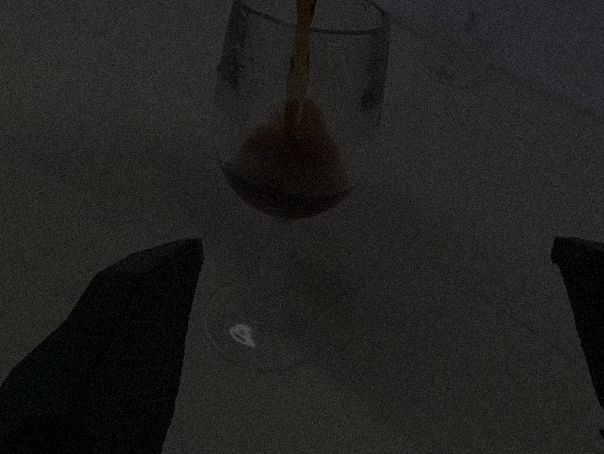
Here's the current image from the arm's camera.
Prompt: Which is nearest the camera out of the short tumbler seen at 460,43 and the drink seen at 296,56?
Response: the drink

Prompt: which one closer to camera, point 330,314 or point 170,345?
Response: point 170,345

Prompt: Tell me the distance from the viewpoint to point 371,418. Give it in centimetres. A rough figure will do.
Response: 27 cm

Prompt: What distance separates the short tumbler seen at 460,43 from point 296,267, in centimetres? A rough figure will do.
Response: 43 cm

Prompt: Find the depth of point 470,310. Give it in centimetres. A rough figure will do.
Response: 35 cm

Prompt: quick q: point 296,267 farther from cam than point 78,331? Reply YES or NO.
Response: YES

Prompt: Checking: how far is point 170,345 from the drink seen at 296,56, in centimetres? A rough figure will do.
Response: 13 cm

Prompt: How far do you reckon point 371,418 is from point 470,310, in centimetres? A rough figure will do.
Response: 12 cm

